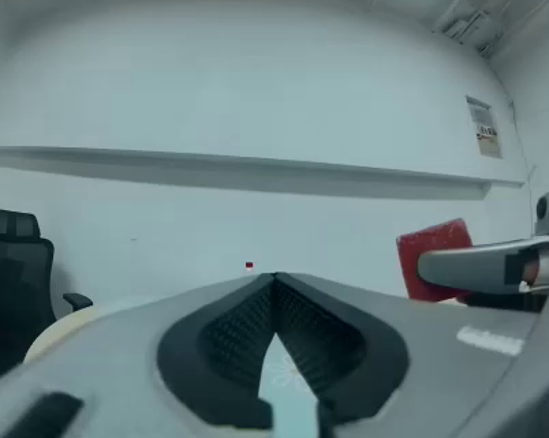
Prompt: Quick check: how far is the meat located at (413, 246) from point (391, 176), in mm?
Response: 1331 millimeters

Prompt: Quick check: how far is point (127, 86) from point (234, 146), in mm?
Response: 833 millimeters

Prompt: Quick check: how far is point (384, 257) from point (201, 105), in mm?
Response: 1456 millimeters

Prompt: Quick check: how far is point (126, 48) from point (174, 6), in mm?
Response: 539 millimeters

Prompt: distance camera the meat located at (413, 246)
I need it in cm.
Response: 16.3 centimeters

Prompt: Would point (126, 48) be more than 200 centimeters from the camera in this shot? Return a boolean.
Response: False

